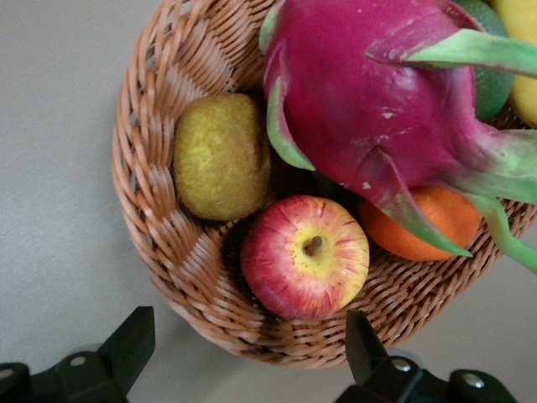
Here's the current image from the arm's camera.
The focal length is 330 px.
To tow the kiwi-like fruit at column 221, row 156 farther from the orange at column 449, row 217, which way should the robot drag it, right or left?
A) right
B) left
B
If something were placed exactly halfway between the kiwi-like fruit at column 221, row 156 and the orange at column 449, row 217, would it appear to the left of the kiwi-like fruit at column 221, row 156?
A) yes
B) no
B
